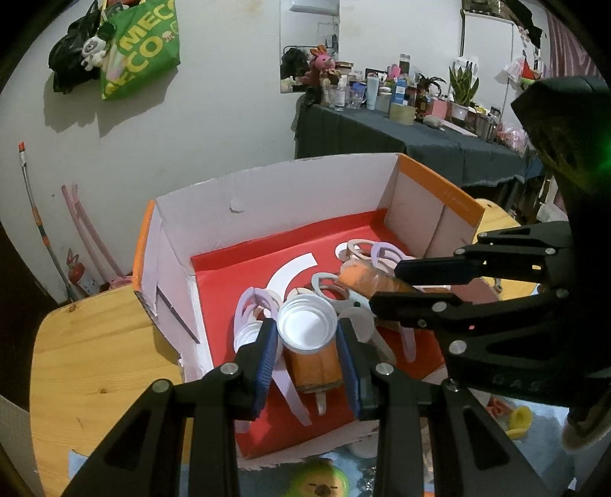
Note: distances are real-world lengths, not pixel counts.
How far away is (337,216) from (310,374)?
190mm

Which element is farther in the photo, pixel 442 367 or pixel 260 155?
pixel 260 155

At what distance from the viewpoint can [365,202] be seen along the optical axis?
0.913 ft

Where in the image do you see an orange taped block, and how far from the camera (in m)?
[367, 283], 0.146 m

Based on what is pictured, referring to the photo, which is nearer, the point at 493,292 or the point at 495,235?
the point at 495,235

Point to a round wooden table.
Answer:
(96, 363)

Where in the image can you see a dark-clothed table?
(382, 130)

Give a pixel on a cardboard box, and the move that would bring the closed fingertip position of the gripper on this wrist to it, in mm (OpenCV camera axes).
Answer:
(267, 184), offset (-37, -114, 85)

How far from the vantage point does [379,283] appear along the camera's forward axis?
0.146 meters

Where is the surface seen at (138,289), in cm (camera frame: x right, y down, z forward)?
(-9.1, 1.3, 10.2)

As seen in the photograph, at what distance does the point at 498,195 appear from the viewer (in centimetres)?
106.2

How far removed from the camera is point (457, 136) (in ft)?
2.238

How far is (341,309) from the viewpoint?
19.8 centimetres

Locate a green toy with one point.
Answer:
(321, 482)

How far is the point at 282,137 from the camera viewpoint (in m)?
1.006

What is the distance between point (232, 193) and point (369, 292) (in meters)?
0.152

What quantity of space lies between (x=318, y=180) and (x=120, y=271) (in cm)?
133.8

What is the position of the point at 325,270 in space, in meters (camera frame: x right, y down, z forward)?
(0.021, 0.006, 0.260)

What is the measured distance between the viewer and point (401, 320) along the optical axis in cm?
11.1

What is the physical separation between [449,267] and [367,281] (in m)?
0.054

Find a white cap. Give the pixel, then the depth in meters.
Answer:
(307, 325), 0.122 meters

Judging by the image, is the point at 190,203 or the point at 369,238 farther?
the point at 369,238

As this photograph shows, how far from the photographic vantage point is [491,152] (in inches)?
25.35
